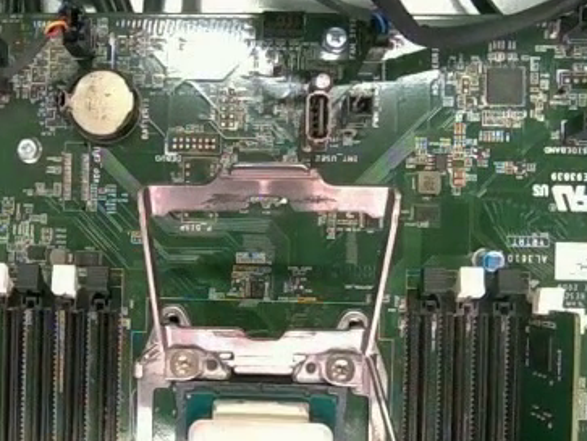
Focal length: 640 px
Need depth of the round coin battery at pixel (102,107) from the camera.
194 millimeters
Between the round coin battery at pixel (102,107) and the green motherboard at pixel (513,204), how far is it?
130 millimeters
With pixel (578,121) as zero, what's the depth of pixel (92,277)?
-30 millimeters
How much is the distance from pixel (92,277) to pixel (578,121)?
155 millimeters
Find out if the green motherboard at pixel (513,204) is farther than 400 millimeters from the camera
No
